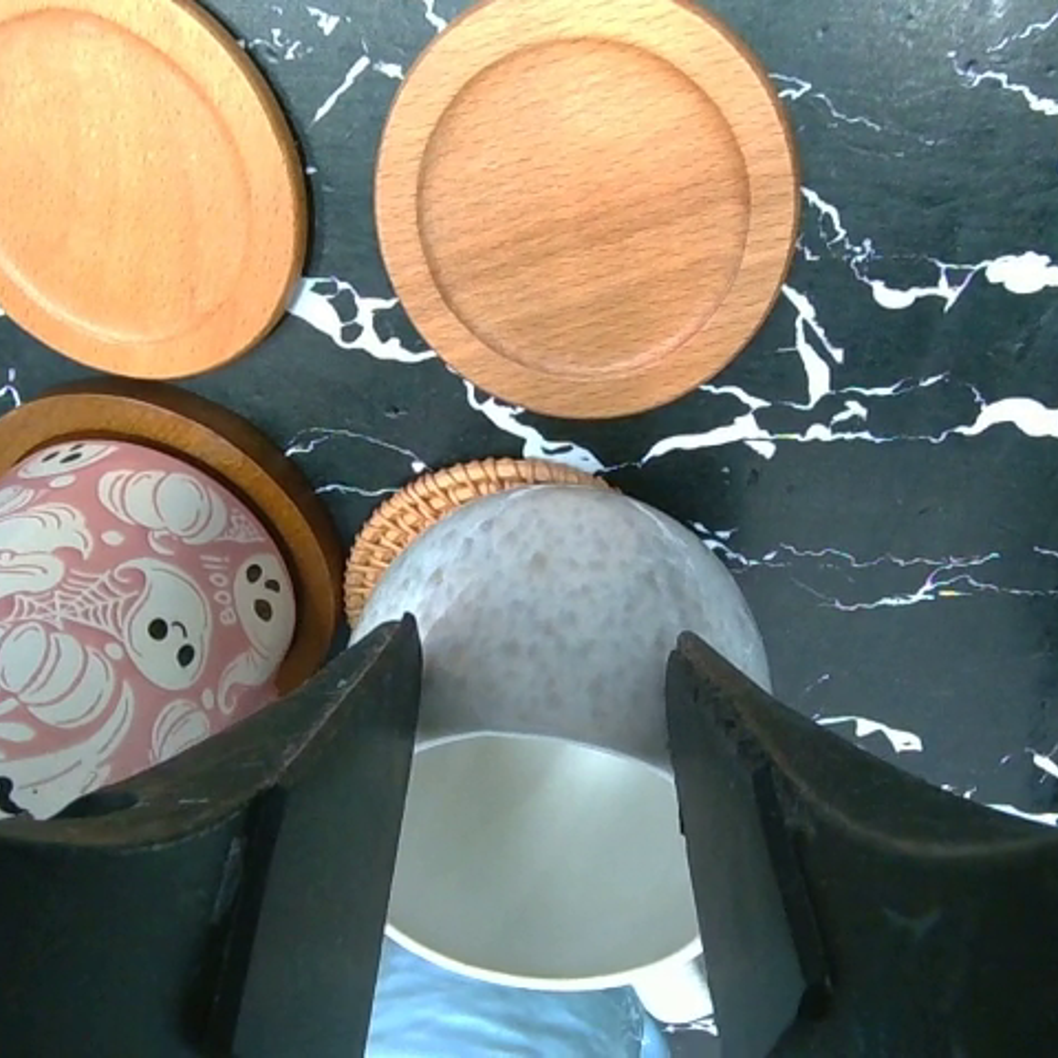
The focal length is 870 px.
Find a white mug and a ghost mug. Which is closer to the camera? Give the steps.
White mug: at (554, 596), depth ~ 15.9 cm
Ghost mug: at (128, 585), depth ~ 18.1 cm
Comparison: 15.9 < 18.1
Closer to the camera: white mug
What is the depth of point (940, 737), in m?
0.254
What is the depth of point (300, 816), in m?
0.077
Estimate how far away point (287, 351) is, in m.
0.213
